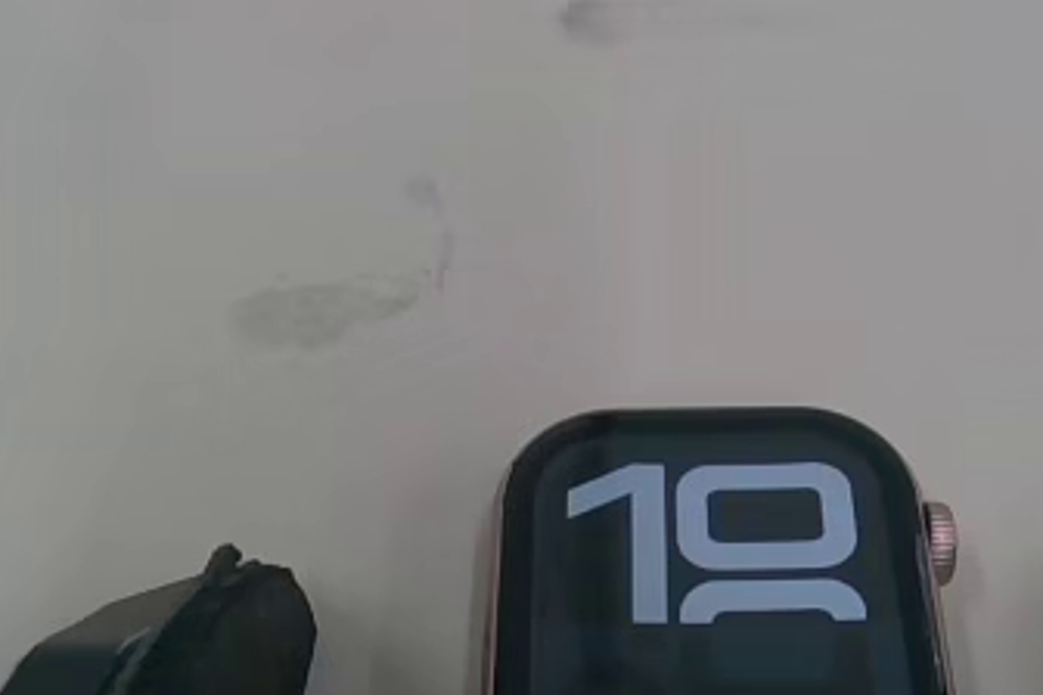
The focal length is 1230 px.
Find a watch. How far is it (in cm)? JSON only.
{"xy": [715, 646], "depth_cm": 9.4}
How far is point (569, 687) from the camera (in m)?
0.093
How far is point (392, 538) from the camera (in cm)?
10.7
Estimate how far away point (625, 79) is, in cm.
13.9
